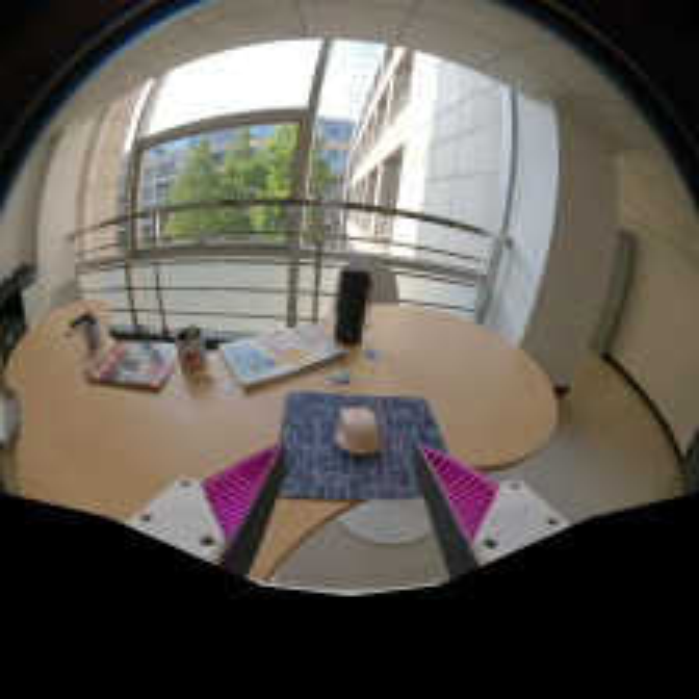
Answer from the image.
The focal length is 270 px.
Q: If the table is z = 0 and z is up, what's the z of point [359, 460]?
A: 0.0 cm
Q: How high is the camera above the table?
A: 36.9 cm
